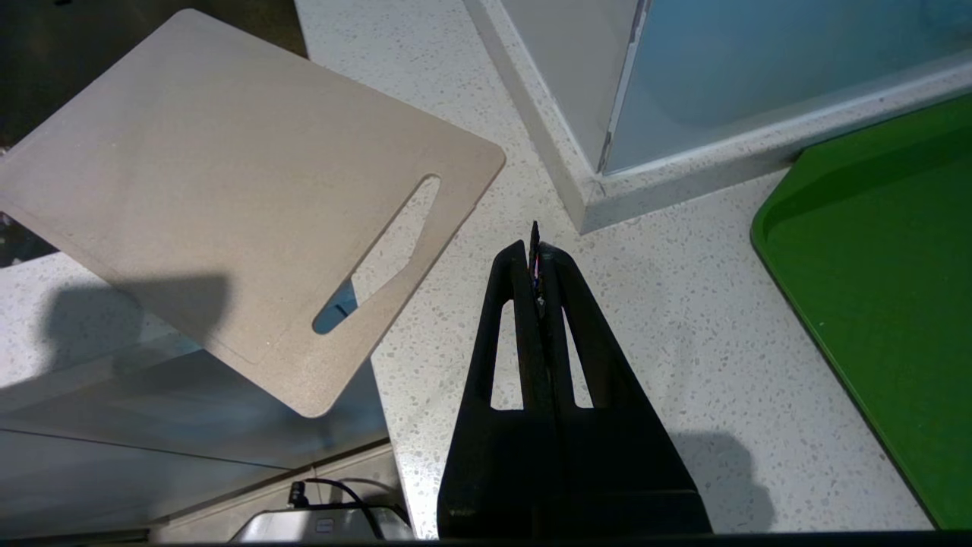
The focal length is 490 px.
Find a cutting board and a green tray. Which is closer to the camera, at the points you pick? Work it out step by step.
Cutting board: at (217, 177), depth ~ 38.9 cm
Green tray: at (862, 225), depth ~ 34.3 cm
Comparison: 34.3 < 38.9
Answer: green tray
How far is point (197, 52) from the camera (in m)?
0.45
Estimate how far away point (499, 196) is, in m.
0.38
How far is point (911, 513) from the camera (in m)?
0.28
